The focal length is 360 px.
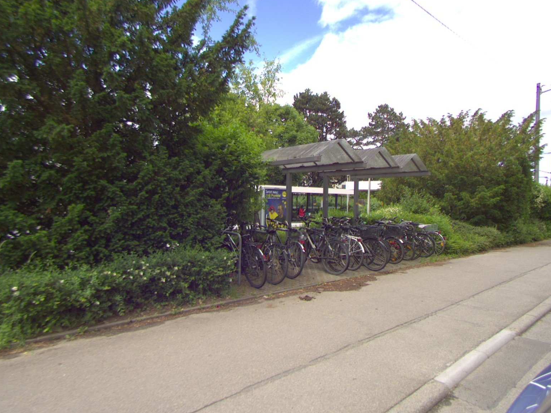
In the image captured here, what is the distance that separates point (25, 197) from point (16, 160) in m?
0.63

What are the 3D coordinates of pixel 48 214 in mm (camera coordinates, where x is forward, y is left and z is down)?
(4323, 2864, 96)

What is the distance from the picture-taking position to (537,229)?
647 inches

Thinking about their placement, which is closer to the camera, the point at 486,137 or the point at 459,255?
the point at 459,255

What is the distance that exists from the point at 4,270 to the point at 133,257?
5.18 ft

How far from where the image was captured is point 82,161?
4.22 m

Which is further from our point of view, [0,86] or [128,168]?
[128,168]

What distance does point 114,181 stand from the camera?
4.66 meters

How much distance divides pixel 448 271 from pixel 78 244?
749cm

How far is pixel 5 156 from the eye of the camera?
406 cm

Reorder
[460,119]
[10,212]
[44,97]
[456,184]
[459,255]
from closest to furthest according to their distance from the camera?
1. [44,97]
2. [10,212]
3. [459,255]
4. [456,184]
5. [460,119]

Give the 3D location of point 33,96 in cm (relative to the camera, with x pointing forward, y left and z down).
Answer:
(452, 321, -140)

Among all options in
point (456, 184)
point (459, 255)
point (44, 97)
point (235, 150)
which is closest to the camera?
point (44, 97)

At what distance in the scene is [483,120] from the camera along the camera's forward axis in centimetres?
1513

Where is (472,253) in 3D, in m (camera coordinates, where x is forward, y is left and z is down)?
(11.41, -6.10, 1.41)

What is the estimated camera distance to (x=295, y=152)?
7.44 meters

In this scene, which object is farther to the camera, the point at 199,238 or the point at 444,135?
the point at 444,135

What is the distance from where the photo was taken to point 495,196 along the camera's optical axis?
13994 mm

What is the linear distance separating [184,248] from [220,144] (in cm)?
270

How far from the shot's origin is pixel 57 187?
4.37 meters

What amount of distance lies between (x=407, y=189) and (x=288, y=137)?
1175 inches

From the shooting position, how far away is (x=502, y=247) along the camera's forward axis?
1322 cm

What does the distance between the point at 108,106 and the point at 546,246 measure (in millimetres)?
15847
